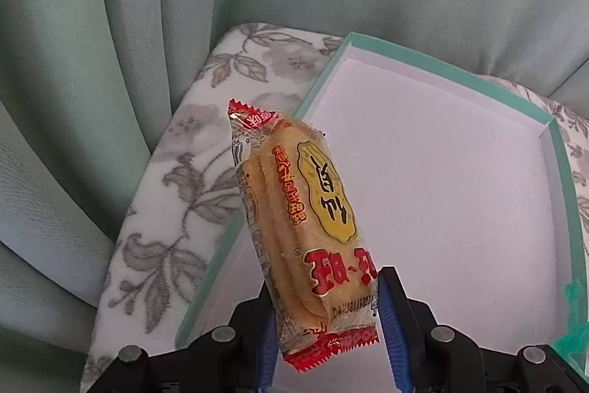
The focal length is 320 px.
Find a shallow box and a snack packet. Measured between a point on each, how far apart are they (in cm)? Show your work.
Shallow box: pixel (570, 197), depth ≈ 20.5 cm
Snack packet: pixel (308, 233), depth ≈ 9.9 cm
Difference in the image plane ≈ 20.8 cm
Depth difference = 20.5 − 9.9 = 10.6 cm
Distance = √(difference in the image plane² + depth difference²) = √(20.8² + 10.6²) = 23.3 cm
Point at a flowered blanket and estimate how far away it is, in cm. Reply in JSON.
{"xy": [162, 212], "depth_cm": 18.1}
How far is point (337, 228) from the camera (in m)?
0.109
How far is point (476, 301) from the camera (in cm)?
17.6
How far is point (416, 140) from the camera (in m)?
0.242
